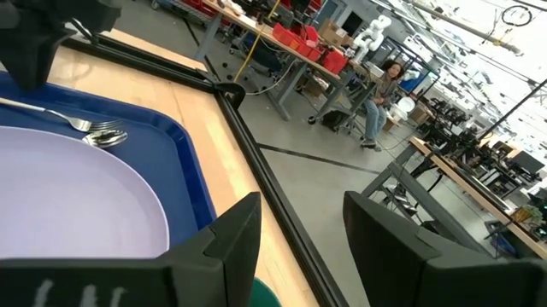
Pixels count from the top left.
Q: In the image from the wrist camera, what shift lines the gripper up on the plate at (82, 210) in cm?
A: left 21.3 centimeters, down 9.9 centimeters
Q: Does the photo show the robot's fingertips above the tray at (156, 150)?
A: no
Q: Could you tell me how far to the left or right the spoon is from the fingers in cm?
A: left 24.6 centimeters
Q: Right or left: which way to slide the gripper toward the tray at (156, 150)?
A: left
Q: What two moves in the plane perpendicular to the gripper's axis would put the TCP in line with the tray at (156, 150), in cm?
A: left 19.8 centimeters, down 9.0 centimeters
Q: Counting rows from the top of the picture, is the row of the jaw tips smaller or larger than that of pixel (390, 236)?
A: smaller
